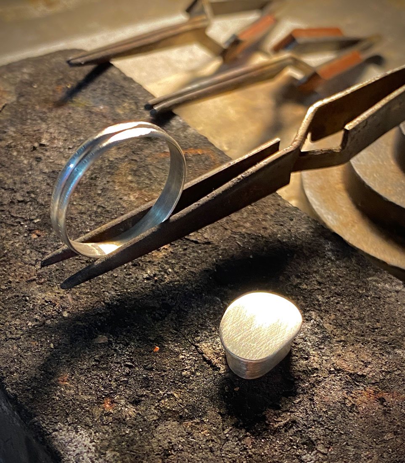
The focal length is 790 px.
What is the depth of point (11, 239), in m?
0.141
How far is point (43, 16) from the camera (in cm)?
26.5
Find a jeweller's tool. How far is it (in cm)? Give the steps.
Location: (265, 74)
Opposite edges: (145, 105), (378, 38)
Span in the image = sqrt((378 - 145)^2 + (105 - 38)^2) = 242 px
True span: about 5.9 cm
Depth = focal length * true span / span in the image = 790 * 5.9 / 242 = 19.3 cm
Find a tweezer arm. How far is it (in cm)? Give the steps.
Location: (183, 202)
Opposite edges: (41, 265), (277, 147)
Span in the image = sqrt((277 - 41)^2 + (265 - 147)^2) = 264 px
True span: about 4.5 cm
Depth = focal length * true span / span in the image = 790 * 4.5 / 264 = 13.5 cm
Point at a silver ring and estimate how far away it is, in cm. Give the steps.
Location: (88, 160)
Opposite edges: (55, 231), (174, 140)
Span in the image = sqrt((174 - 55)^2 + (231 - 140)^2) = 150 px
True span: about 2.3 cm
Depth = focal length * true span / span in the image = 790 * 2.3 / 150 = 12.1 cm
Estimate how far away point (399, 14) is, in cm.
26.1
